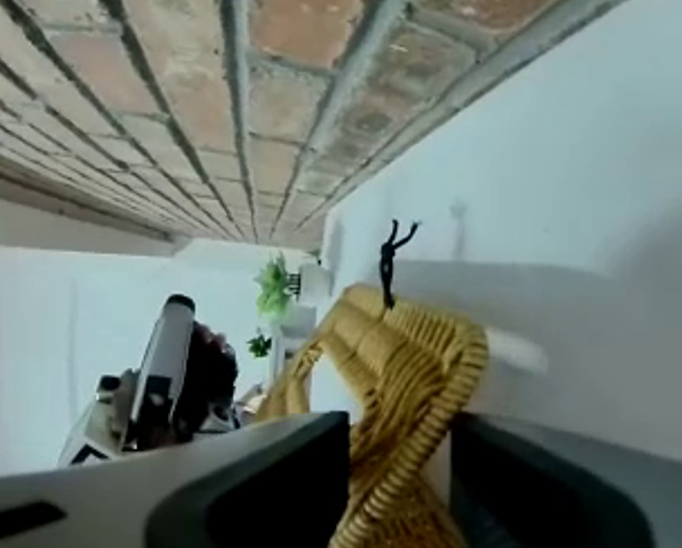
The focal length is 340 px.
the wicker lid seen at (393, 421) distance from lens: 109 mm
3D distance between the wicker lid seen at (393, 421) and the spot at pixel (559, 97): 137 mm
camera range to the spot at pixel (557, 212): 108 mm
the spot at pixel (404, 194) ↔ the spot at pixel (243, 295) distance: 2164 mm
